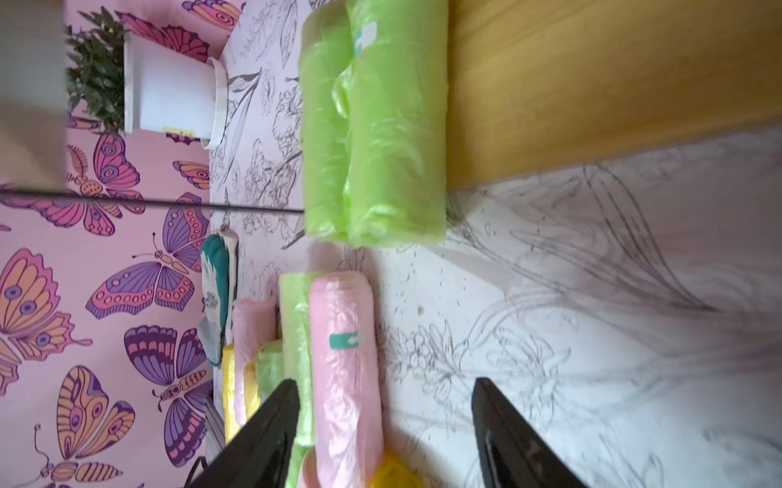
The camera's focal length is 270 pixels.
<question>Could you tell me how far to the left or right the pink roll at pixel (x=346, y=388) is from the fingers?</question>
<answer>0.026 meters left</answer>
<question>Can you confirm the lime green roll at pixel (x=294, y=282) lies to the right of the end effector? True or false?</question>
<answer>False</answer>
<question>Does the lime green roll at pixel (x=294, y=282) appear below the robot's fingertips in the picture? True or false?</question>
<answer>False</answer>
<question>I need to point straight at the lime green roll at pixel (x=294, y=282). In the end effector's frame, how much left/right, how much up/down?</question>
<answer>0.078 meters left, 0.048 meters down</answer>
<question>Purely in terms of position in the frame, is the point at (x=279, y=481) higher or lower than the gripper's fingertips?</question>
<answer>Lower</answer>
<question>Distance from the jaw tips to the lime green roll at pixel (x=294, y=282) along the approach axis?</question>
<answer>Approx. 0.133 meters</answer>
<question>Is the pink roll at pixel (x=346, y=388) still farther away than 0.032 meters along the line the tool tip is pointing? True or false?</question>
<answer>True</answer>
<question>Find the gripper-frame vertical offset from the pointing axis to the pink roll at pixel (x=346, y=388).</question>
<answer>0.077 meters down</answer>
